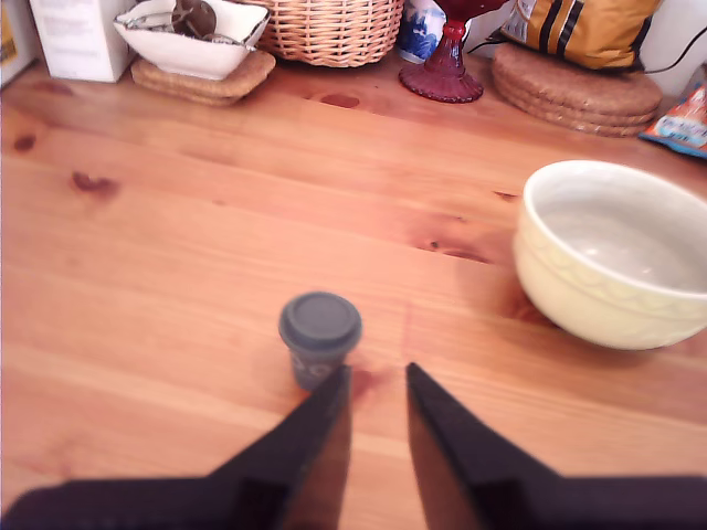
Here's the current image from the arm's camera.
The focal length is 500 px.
the grey coffee capsule at 320,337 vs the surface at 633,331 nearer	The grey coffee capsule at 320,337.
the knotty pine worktop at 166,254 vs the surface at 52,163 nearer	The knotty pine worktop at 166,254.
the green bowl at 613,252 vs the surface at 303,347 nearer	The surface at 303,347.
the surface at 93,419 vs the surface at 303,481 nearer	The surface at 303,481.
the surface at 346,95 vs the surface at 60,23 nearer	The surface at 60,23.
the surface at 60,23 distance from the grey coffee capsule at 320,337	14.4 inches.
the green bowl at 613,252 / the surface at 346,95 distance	11.2 inches.
